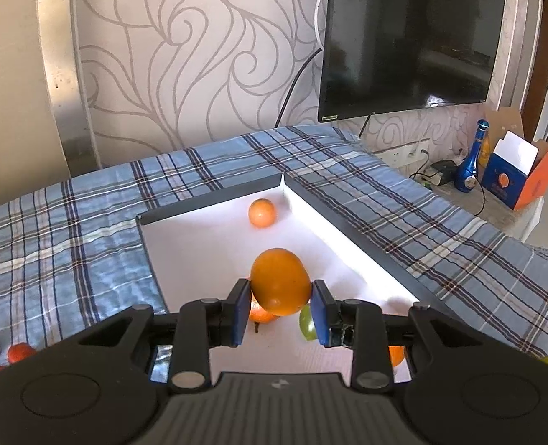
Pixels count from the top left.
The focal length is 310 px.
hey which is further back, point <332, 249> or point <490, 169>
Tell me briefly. Point <490, 169>, I'd say.
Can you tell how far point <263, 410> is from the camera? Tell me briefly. Around 2.1 inches.
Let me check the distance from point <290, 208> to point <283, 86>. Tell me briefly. My estimate is 15.5 inches.
